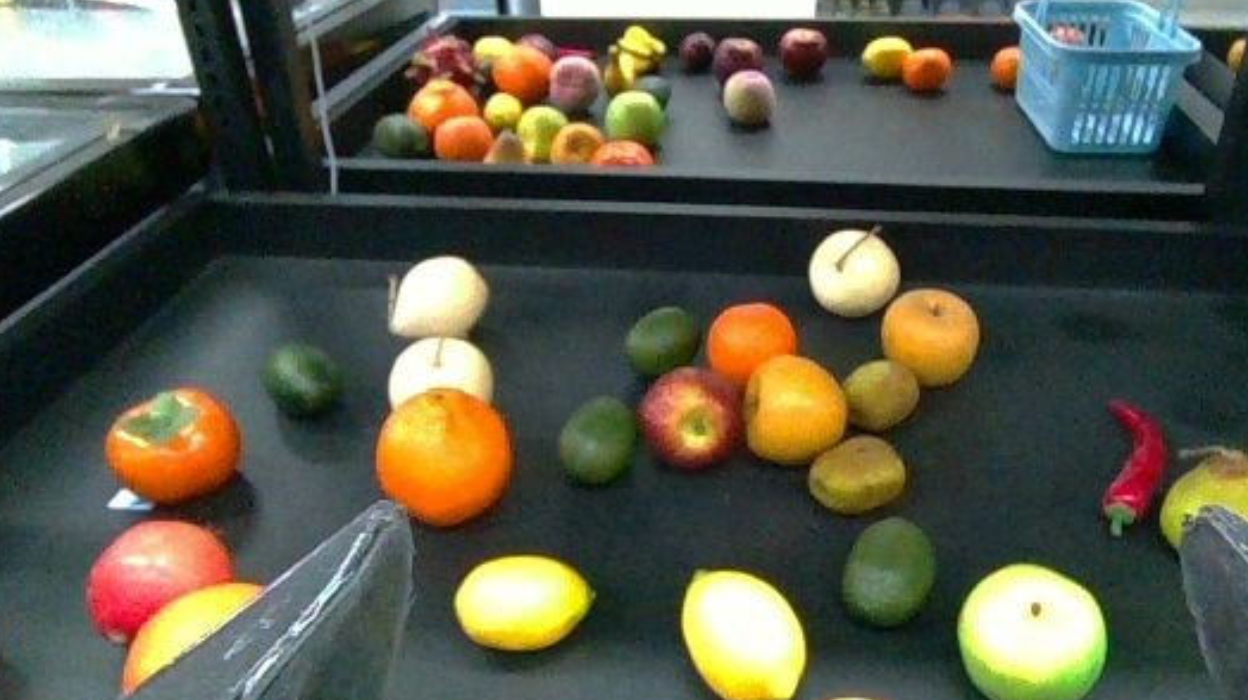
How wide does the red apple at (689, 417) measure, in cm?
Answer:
7.6 centimetres, roughly.
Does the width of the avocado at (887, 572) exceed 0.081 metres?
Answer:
no
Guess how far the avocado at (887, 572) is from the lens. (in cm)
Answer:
The camera is 60.1 centimetres from the avocado at (887, 572).
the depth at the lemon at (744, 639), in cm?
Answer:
54.3 centimetres, roughly.
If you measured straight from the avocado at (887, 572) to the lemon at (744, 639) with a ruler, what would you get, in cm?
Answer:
It's about 11.1 centimetres.
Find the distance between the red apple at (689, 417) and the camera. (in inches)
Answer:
Somewhere near 28.6 inches.
